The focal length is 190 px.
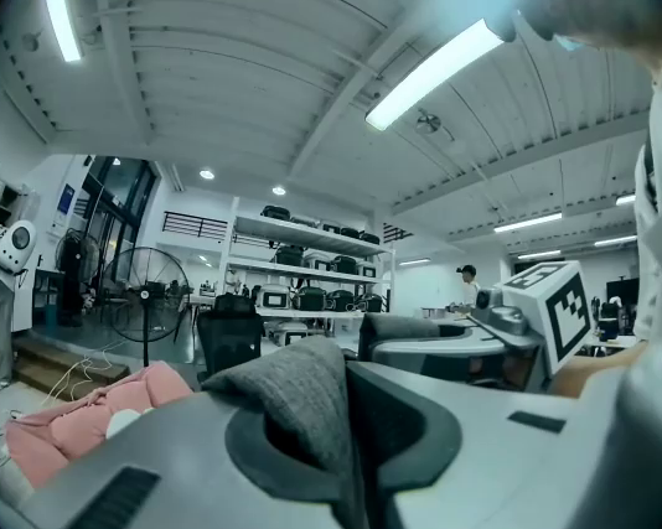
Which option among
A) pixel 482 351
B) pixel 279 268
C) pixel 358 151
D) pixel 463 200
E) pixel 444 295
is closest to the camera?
pixel 482 351

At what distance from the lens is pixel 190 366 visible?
1712 millimetres

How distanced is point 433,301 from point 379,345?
19.858ft

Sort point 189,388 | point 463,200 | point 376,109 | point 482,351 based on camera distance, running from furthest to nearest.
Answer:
point 463,200 > point 376,109 > point 189,388 > point 482,351

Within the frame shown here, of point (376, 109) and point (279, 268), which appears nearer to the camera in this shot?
point (376, 109)

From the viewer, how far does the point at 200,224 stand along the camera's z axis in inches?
269.16

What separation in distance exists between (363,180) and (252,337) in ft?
8.28

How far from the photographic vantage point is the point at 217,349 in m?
1.15

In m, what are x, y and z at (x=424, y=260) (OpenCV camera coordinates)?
(3.009, -0.129, 5.622)

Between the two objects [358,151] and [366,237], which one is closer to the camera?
[358,151]

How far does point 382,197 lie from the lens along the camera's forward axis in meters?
3.09

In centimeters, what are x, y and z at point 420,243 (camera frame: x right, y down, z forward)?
(274.4, -65.7, 535.8)

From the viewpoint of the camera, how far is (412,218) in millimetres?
3605

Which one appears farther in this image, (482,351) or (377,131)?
(377,131)

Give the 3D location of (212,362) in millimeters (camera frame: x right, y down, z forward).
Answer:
(-822, 671, 1084)

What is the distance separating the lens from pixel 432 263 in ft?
18.00

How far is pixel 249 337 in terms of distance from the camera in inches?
53.59

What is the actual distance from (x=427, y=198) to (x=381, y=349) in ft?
10.27

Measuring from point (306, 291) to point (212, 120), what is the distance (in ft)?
7.18

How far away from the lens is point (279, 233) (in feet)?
6.72

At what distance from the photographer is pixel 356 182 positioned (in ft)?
9.00

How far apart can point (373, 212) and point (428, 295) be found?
3.81 meters

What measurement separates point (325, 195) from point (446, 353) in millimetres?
2842
